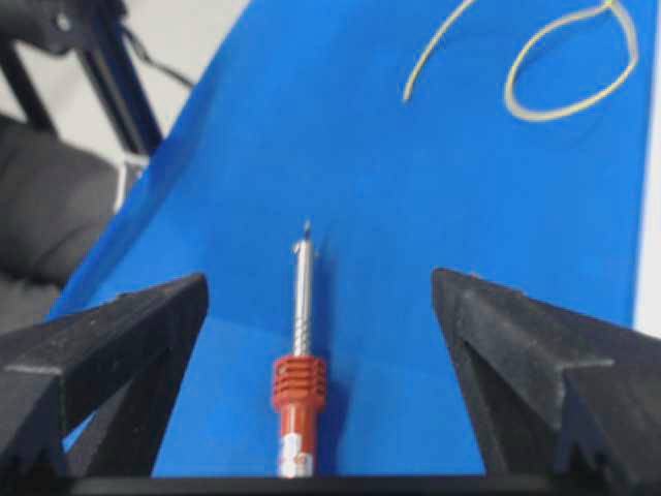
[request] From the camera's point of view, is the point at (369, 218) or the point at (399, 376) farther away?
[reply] the point at (369, 218)
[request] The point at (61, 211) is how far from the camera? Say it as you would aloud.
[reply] six hundred sixty-two millimetres
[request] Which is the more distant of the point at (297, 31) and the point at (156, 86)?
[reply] the point at (156, 86)
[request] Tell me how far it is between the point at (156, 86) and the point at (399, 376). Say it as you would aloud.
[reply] eight hundred forty-six millimetres
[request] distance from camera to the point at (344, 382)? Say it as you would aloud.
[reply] three hundred twenty millimetres
